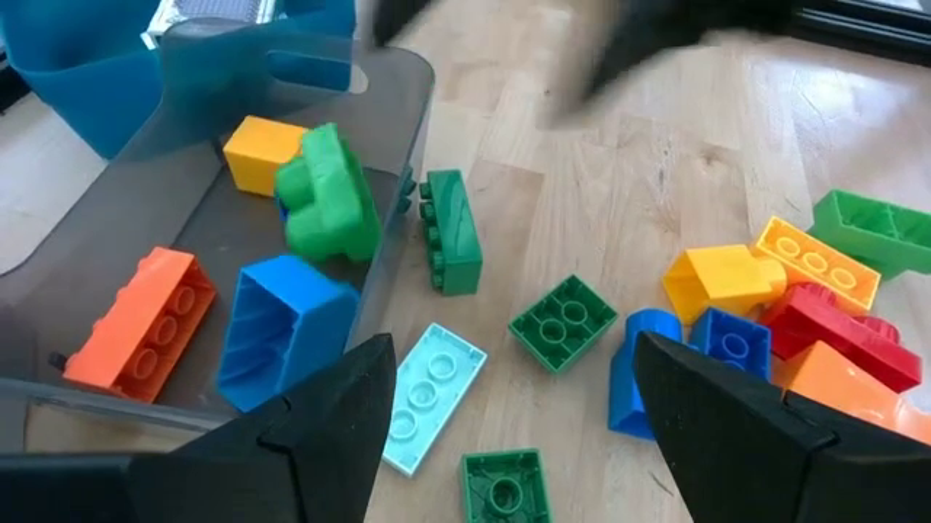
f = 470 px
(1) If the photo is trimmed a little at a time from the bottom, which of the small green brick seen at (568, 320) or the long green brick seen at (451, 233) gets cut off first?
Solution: the small green brick
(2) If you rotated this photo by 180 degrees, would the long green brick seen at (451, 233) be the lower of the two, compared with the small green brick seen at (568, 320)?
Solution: yes
